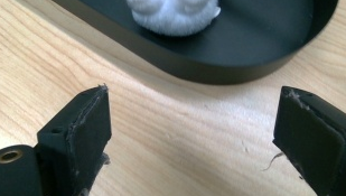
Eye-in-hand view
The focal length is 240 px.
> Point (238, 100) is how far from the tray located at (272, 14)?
about 0.073 m
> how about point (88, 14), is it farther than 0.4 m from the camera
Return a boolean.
false
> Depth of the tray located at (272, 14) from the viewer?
about 0.176 m
